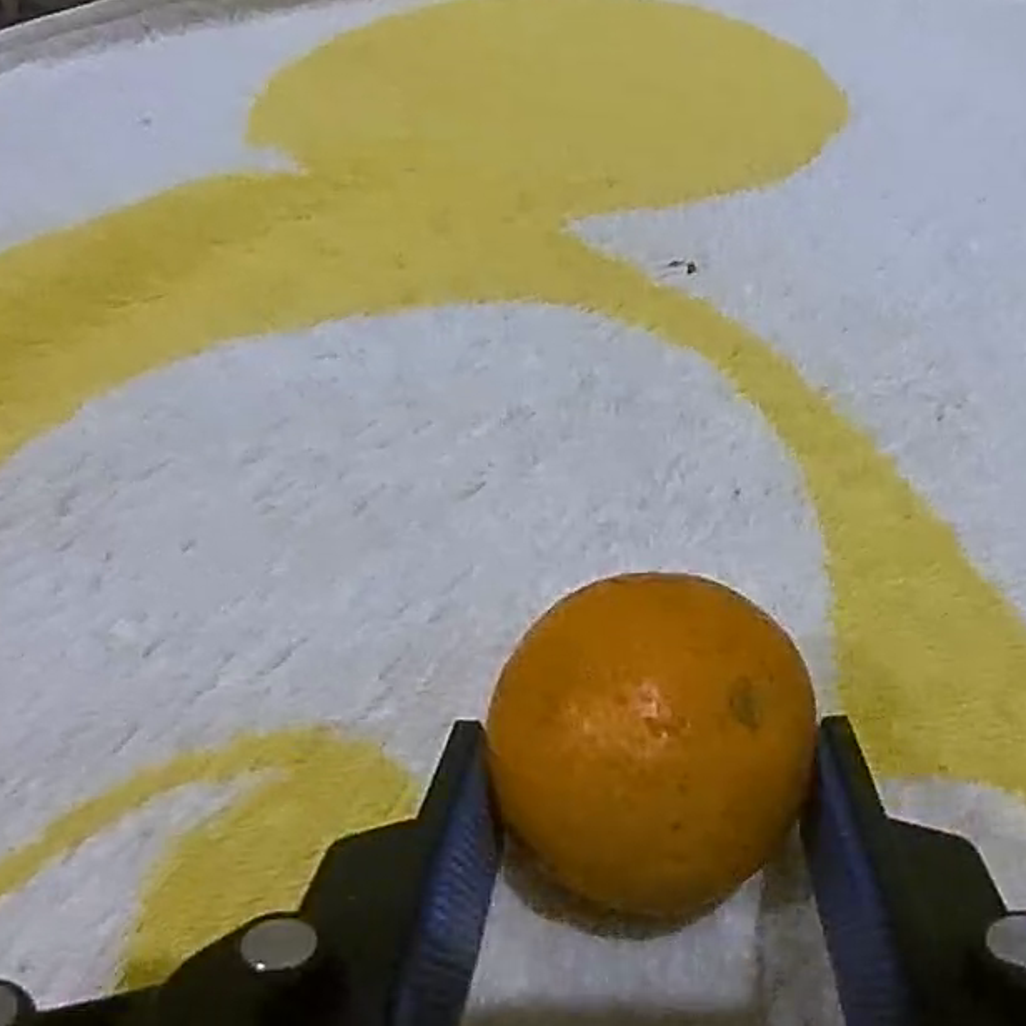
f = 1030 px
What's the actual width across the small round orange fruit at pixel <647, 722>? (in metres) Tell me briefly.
Close to 0.036 m.
